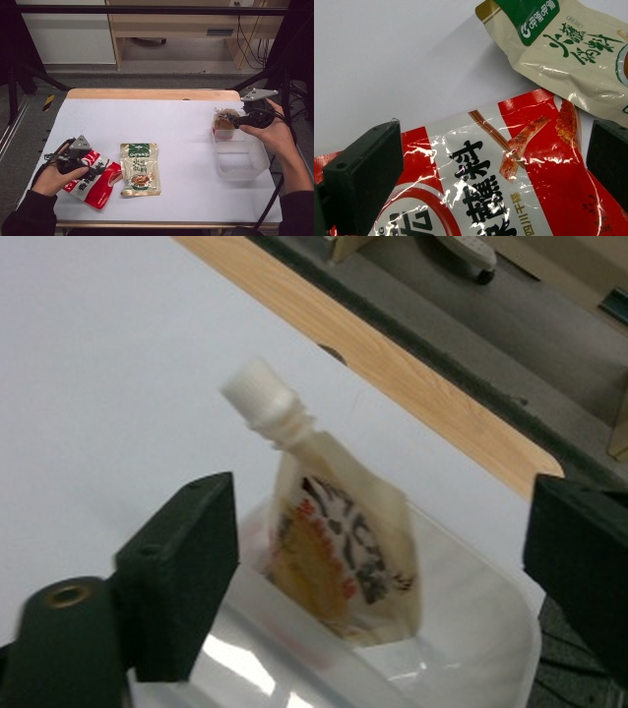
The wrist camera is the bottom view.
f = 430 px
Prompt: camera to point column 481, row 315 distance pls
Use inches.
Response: 60.7 inches

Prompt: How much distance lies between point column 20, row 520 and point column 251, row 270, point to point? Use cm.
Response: 31.3 centimetres

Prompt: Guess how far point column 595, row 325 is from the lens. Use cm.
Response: 171.6 centimetres

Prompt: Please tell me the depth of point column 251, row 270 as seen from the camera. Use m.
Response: 0.434 metres

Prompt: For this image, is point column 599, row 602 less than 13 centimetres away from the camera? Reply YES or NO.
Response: YES

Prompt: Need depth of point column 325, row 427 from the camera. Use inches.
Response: 12.9 inches

